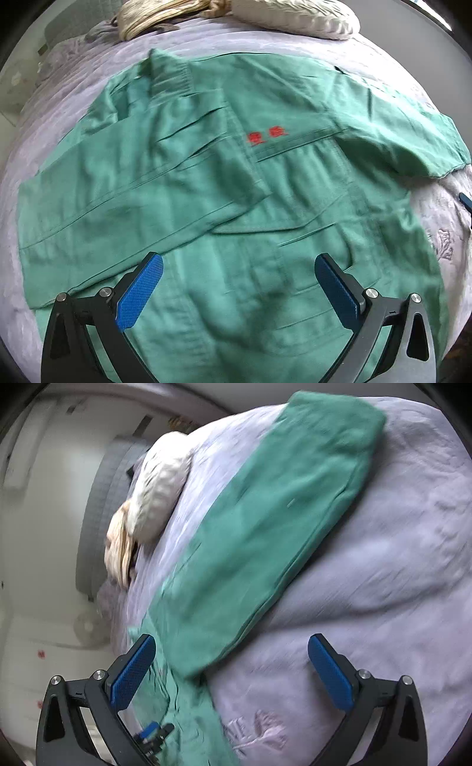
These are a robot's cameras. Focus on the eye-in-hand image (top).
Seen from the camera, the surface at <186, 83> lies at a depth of 19.1cm.
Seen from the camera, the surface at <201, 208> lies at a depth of 14.4cm.
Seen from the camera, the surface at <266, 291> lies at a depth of 12.1cm.
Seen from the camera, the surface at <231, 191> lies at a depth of 14.7cm.
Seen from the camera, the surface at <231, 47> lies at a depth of 23.3cm.
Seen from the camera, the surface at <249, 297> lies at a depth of 12.1cm.
